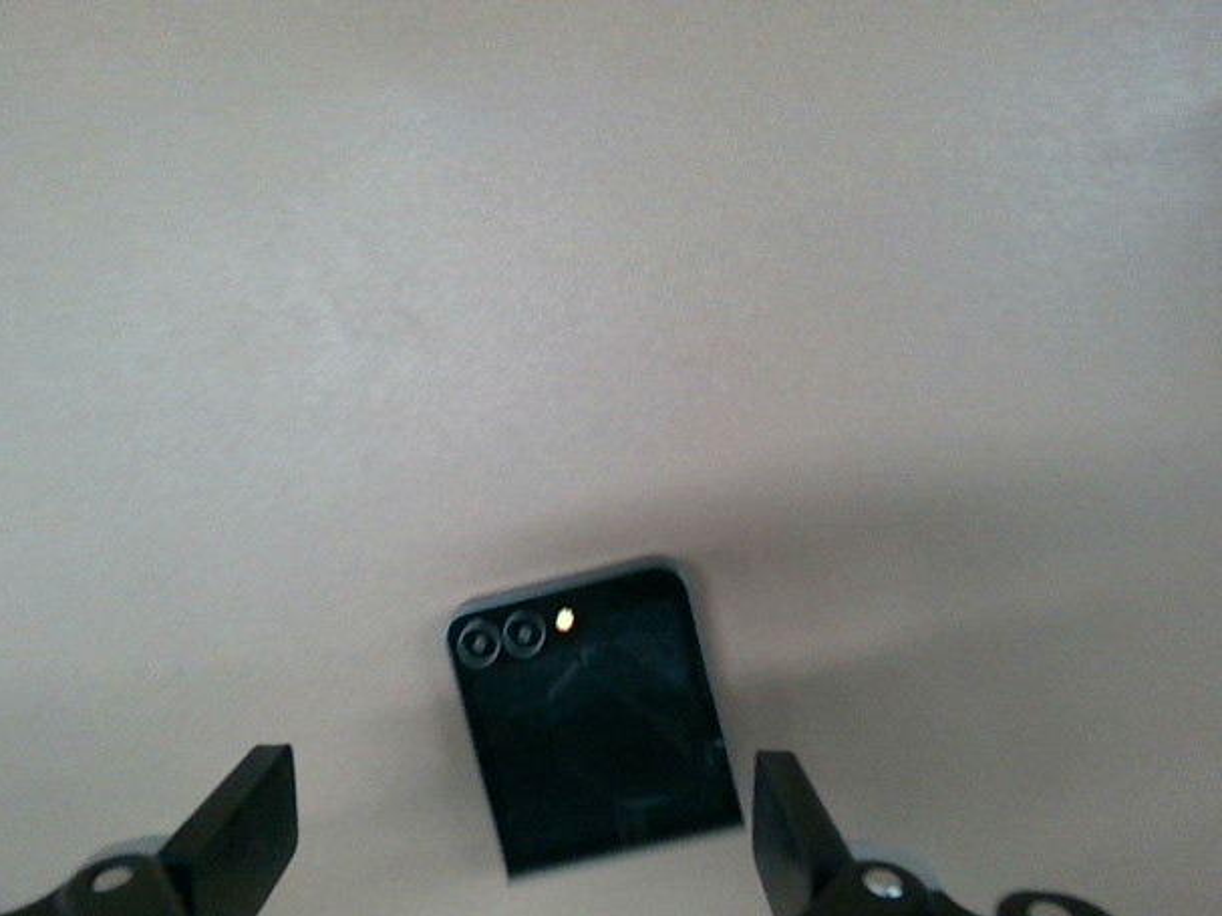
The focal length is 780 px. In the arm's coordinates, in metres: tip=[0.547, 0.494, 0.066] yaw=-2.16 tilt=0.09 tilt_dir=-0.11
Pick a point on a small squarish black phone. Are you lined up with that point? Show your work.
Small squarish black phone: pixel (594, 715)
Spot straight below the gripper: (555, 676)
Error right in the image: about 0.012 m
Error up in the image: about -0.011 m
Image right, in the arm's axes = (cos(yaw), sin(yaw)) = (cos(-2.16), sin(-2.16)) = (-0.556, -0.831)
Image up, in the arm's axes = (-sin(yaw), cos(yaw)) = (0.831, -0.556)
Move = error right * image right + error up * image up = 0.012 * (-0.556, -0.831) + (-0.011) * (0.831, -0.556) = (-0.016, -0.004) m
Target = tip + move = (0.547, 0.494) + (-0.016, -0.004) = (0.531, 0.490) m
Length of the move = sqrt((-0.016)^2 + (-0.004)^2) = 0.016 m
Lined up (within 0.02 m)? 0.016 < 0.02, so yes
